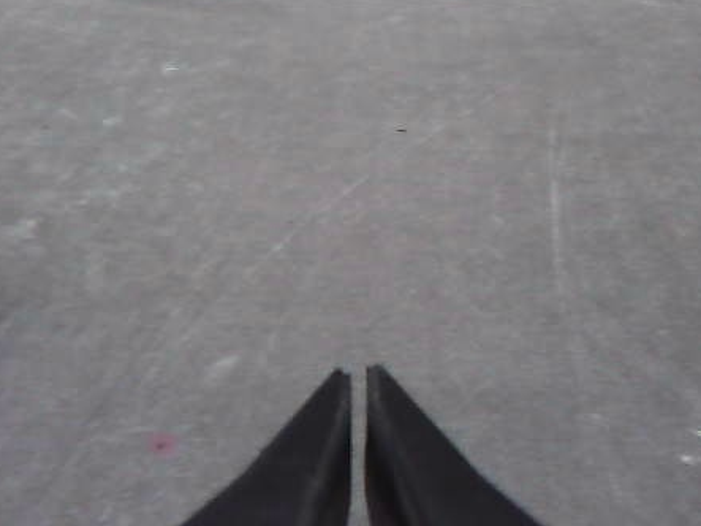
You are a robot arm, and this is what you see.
### Is point (x=53, y=186) in excess of 70cm from the lens?
no

### Estimate, in the real 3D scene, the distance from point (x=421, y=518) to point (x=103, y=103). Report lengths in centimetres. Answer in a sentence.
The direct distance between point (x=421, y=518) and point (x=103, y=103) works out to 45.6cm.

### Estimate the camera's range to point (x=429, y=97). Report lengths in centimetres. Answer in a sentence.
From the viewpoint of this photo, point (x=429, y=97) is 48.5cm away.

